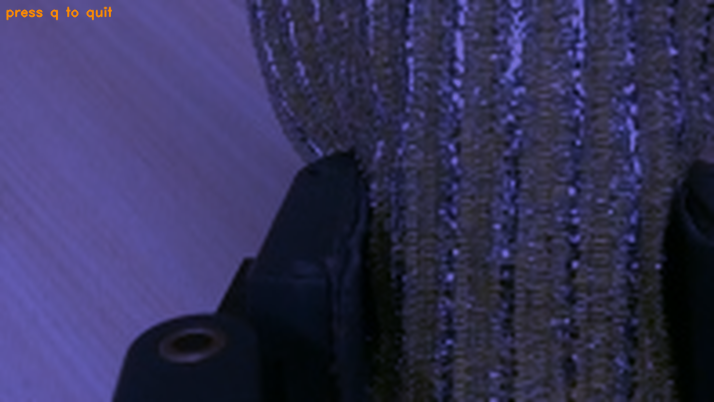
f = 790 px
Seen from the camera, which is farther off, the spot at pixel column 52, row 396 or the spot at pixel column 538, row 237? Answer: the spot at pixel column 52, row 396
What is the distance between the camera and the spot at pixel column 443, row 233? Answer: around 8.2 cm
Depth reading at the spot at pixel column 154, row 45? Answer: around 20.3 cm
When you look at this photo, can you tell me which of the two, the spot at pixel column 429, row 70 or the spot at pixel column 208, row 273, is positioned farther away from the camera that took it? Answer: the spot at pixel column 208, row 273
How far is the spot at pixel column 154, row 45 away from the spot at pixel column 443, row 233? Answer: around 14.2 cm
